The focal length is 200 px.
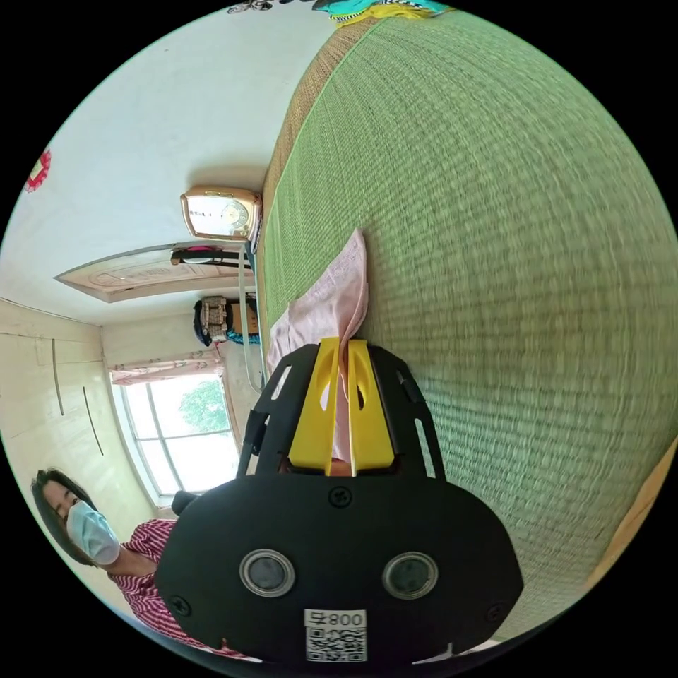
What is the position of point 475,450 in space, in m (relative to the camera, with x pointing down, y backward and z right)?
(0.061, -0.089, 0.077)

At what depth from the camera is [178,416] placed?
2.568 m

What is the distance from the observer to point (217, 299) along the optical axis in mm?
2084

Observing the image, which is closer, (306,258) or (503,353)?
(503,353)

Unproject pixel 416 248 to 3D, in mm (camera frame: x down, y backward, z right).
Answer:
(-63, -117, 49)

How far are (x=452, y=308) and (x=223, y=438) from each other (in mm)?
3956

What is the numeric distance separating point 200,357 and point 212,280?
4.547 feet

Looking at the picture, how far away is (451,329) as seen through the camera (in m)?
0.103

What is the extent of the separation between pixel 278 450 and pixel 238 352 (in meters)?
3.295

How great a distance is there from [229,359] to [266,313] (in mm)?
2583

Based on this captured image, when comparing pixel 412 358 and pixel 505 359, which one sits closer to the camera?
pixel 505 359

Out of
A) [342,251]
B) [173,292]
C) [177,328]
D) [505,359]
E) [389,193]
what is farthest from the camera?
[177,328]

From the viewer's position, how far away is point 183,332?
2463 millimetres

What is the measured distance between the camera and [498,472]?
74 mm

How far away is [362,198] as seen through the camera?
0.518 ft

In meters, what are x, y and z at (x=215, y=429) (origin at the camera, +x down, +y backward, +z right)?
(1.495, -2.875, -2.225)

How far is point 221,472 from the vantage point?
9.399 ft

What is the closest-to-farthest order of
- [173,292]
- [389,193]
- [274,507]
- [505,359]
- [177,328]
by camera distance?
1. [274,507]
2. [505,359]
3. [389,193]
4. [173,292]
5. [177,328]

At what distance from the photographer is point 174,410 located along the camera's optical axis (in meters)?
2.532

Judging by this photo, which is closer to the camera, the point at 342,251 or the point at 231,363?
the point at 342,251

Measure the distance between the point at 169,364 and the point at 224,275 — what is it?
1779 mm

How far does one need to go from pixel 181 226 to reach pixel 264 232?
1.998 ft

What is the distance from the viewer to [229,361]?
2.854 m
